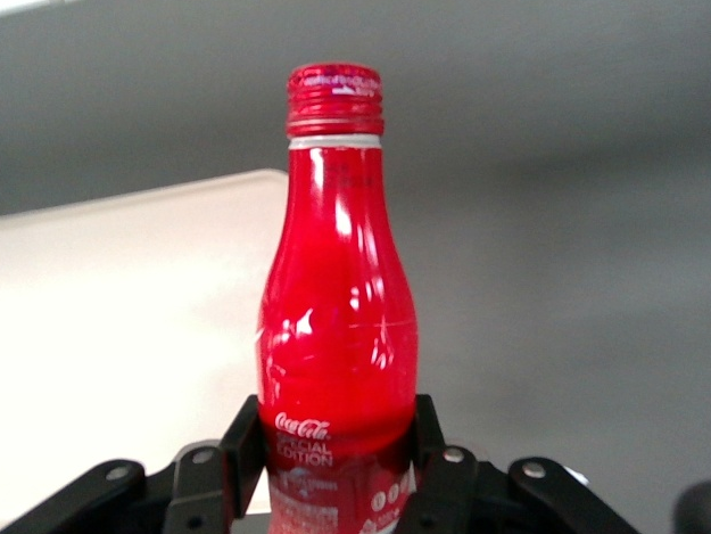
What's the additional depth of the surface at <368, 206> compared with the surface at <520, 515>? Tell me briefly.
Something like 3.4 cm.
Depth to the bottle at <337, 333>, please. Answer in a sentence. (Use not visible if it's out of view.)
It's about 12.5 cm away.
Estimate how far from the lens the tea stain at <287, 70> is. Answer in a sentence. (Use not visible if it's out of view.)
not visible
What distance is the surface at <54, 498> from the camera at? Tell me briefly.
Looks like 9.4 cm.
